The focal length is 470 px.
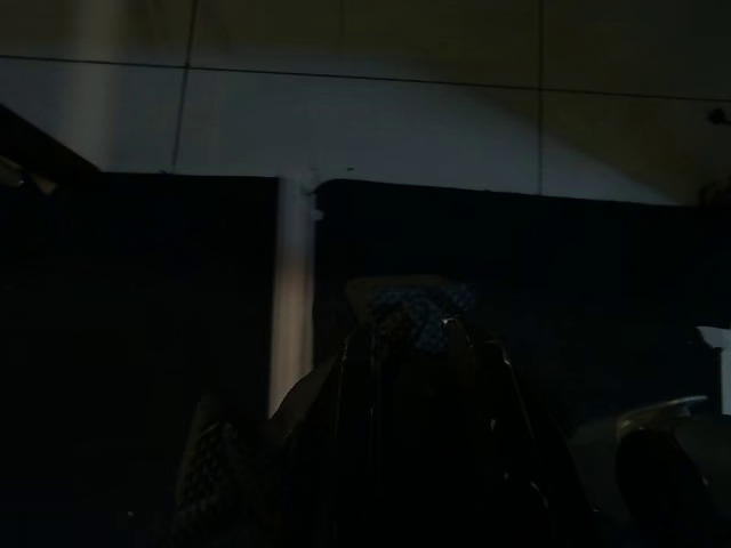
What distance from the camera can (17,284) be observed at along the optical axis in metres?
0.703

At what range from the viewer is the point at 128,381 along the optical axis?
2.260ft

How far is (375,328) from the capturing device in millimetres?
101

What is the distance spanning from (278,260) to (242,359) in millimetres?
158

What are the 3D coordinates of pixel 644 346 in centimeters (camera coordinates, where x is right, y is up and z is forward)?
(42.0, -11.2, 71.1)

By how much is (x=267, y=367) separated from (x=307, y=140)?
36.6 centimetres

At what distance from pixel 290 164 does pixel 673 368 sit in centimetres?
67.5

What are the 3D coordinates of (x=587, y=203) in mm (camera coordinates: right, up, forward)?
(351, 115, 753)

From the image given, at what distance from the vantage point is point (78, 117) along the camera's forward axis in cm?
76.0

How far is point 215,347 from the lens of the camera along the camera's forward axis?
0.700 metres

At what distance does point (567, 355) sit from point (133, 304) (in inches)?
26.29

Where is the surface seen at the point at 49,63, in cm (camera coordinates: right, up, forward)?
(-55.0, 36.0, 78.1)

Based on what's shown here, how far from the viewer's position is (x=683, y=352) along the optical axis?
0.711m

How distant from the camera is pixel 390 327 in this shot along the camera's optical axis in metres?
0.101

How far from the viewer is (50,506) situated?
662mm

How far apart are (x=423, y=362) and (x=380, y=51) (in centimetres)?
80.9

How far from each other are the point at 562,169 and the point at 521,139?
8.4 cm

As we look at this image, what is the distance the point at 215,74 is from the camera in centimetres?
77.6
